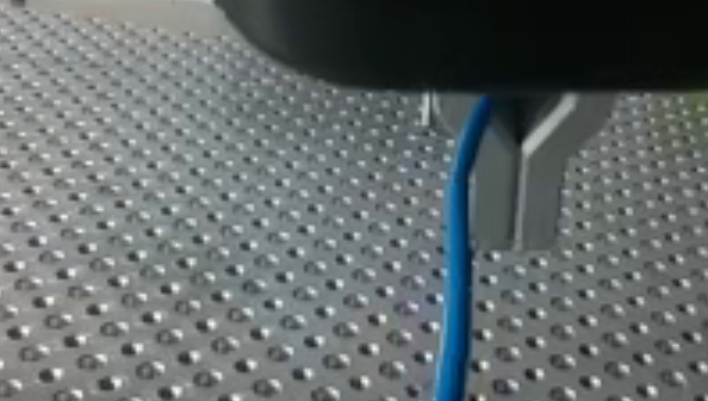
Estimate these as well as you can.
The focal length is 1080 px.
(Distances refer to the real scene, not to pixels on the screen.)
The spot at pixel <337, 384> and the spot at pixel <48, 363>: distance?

Roughly 9.7 cm in a straight line.

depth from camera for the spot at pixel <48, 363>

Roughly 37.5 cm.

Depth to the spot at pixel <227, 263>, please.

Roughly 43.9 cm.

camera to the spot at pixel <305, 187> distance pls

I'd estimate 50.3 cm.

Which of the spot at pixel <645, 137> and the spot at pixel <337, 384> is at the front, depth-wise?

That would be the spot at pixel <337, 384>.

